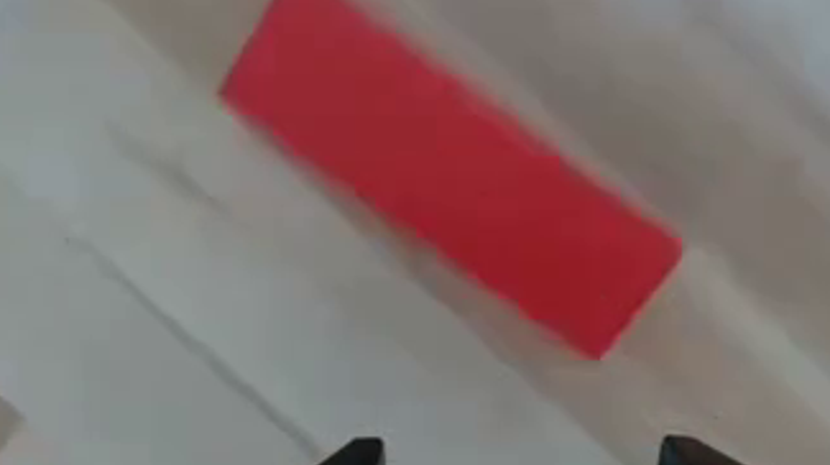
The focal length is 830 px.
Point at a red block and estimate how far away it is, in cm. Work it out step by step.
Pixel: (371, 113)
Endpoints: (259, 31), (639, 308)
Apparent size = √((639 - 259)² + (308 - 31)²) = 470 px
Physical size ≈ 8.9 cm
Distance from the camera = focal length × physical size / apparent size = 830 × 8.9 / 470 = 15.7 cm
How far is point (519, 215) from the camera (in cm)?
15.7
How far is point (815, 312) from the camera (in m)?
0.167
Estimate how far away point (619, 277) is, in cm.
16.0
